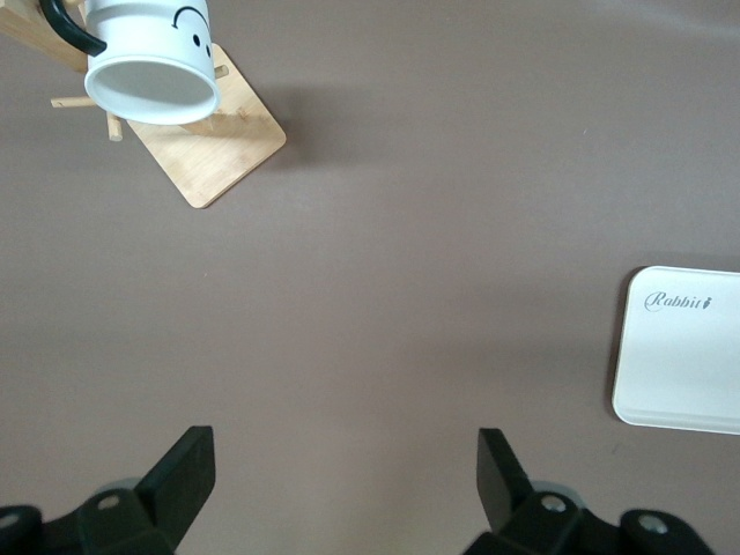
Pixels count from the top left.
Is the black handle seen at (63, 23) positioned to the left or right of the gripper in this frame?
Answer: Left
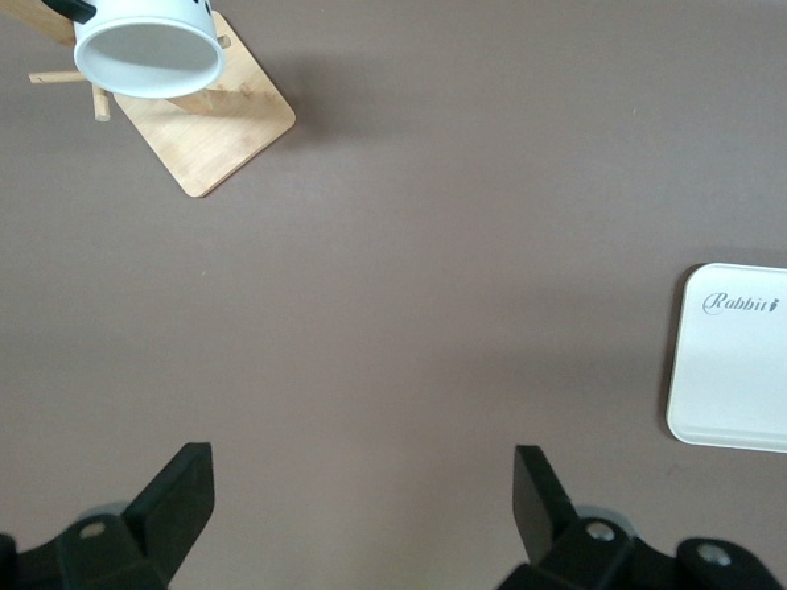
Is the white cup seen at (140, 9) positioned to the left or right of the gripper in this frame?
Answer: Left
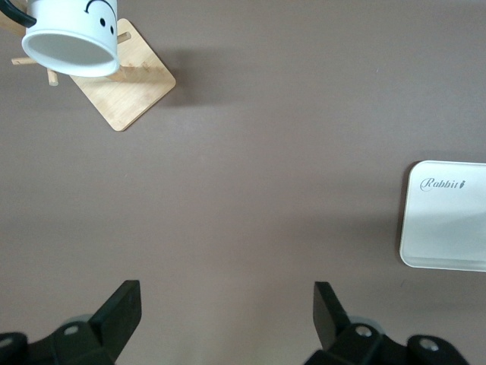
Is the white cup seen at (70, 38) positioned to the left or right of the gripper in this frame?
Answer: Left
